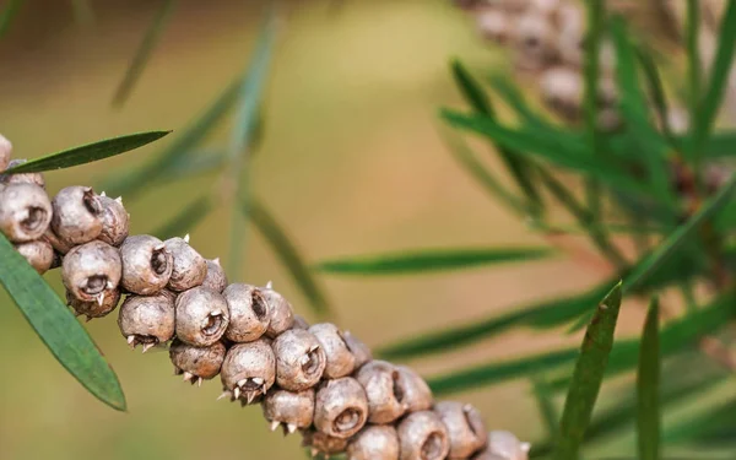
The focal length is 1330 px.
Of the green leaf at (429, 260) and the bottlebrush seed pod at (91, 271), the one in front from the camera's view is the bottlebrush seed pod.
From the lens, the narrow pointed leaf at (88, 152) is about 13.6 centimeters away.
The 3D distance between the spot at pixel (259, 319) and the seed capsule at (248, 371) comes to 0.6 centimeters.
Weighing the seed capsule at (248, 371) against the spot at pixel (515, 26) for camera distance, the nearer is the seed capsule at (248, 371).
